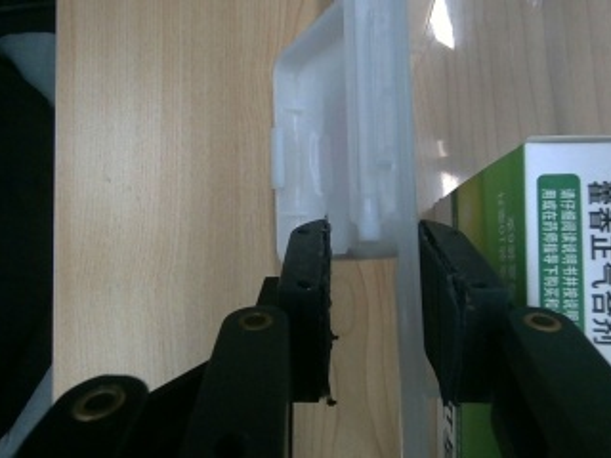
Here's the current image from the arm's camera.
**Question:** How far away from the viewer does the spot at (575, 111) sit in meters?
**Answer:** 0.173 metres

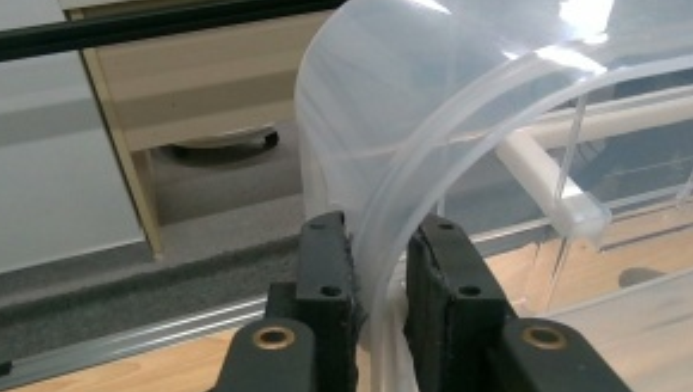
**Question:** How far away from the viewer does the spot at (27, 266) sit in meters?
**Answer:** 1.303 metres

